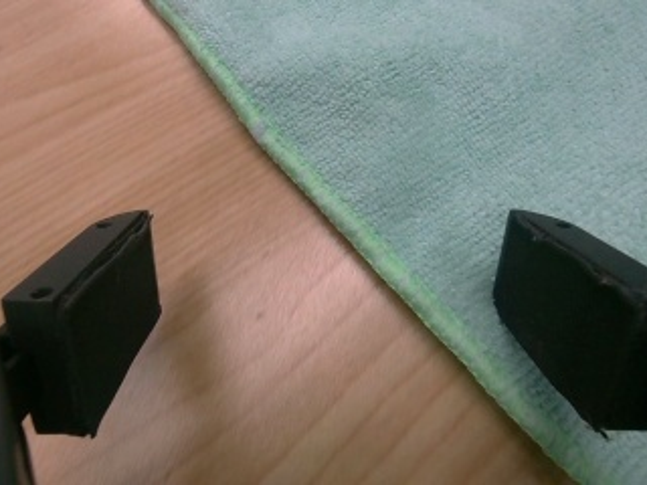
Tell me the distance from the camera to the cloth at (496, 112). 11.3 centimetres
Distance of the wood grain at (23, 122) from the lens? 13.2 centimetres
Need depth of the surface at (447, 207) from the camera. 10.4 centimetres
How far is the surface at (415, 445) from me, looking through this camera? 9.4 centimetres
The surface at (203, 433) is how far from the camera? 9.6 centimetres
